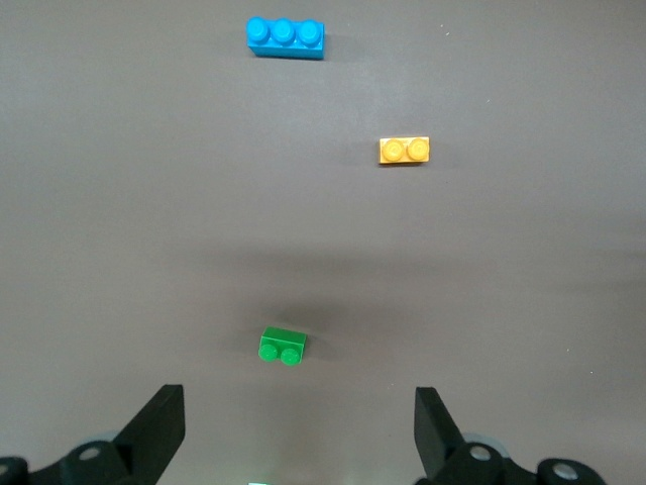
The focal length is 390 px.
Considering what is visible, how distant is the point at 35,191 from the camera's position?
566 millimetres

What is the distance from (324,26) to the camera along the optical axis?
20.05 inches

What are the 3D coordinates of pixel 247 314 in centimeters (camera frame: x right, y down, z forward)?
(-11.9, 10.3, 59.3)

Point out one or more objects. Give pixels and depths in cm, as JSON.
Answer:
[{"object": "green brick", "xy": [282, 347], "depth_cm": 55.9}]

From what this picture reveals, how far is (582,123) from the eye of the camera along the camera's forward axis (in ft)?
1.70

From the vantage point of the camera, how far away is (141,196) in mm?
562

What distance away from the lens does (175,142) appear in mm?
545

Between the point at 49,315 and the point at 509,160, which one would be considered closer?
the point at 509,160

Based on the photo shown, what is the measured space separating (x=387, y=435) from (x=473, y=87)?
0.54 metres

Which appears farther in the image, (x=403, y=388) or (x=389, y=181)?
(x=403, y=388)

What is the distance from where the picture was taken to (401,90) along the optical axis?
52.0cm

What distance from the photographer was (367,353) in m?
0.60

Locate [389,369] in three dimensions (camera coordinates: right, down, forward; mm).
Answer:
(97, 188, 602)

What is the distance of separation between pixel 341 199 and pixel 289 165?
87 mm

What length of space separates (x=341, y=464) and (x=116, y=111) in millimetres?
639

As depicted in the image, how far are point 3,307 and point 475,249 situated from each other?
0.72 meters

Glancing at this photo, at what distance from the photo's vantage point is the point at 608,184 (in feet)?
1.74

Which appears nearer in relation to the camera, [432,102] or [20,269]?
[432,102]
